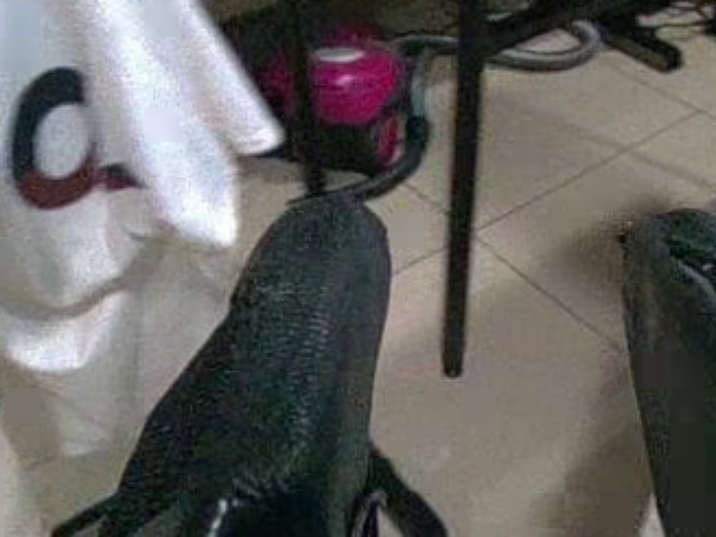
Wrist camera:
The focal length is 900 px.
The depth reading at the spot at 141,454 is 7 cm.
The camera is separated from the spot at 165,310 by 70 cm.
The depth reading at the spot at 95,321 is 67 cm.
